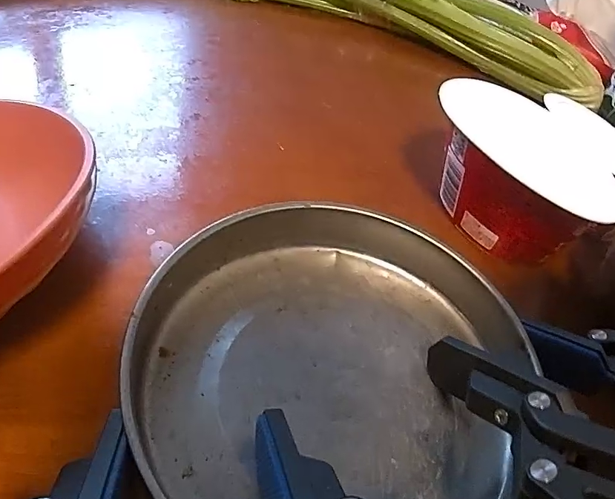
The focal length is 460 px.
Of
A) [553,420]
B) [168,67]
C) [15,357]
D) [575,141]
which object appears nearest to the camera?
[553,420]

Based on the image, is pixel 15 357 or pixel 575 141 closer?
pixel 15 357

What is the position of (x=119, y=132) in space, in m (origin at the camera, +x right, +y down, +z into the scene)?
(-0.094, -0.063, 0.217)

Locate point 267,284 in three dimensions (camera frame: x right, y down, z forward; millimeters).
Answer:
(-14, 12, 162)

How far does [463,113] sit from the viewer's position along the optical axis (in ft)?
0.69

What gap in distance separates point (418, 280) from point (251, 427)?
87 millimetres

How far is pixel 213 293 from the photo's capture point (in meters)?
0.15

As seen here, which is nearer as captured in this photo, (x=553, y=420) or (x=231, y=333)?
(x=553, y=420)

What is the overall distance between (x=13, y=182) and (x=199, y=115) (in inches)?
4.62

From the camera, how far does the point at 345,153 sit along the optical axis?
0.801 feet

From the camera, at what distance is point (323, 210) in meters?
0.17

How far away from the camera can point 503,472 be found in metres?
0.13

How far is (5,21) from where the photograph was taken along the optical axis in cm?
32.4

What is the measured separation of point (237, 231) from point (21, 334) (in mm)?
84

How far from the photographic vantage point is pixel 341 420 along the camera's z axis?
136mm

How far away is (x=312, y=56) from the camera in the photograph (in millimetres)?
337

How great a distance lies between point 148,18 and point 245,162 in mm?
233

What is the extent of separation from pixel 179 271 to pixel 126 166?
84 millimetres

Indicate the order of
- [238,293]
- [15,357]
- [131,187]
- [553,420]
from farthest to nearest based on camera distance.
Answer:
1. [131,187]
2. [238,293]
3. [15,357]
4. [553,420]

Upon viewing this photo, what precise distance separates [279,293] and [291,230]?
2.5 centimetres

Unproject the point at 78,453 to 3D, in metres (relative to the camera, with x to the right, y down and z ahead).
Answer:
(-0.064, 0.058, 0.108)

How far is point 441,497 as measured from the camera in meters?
0.12

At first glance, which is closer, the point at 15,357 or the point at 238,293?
the point at 15,357
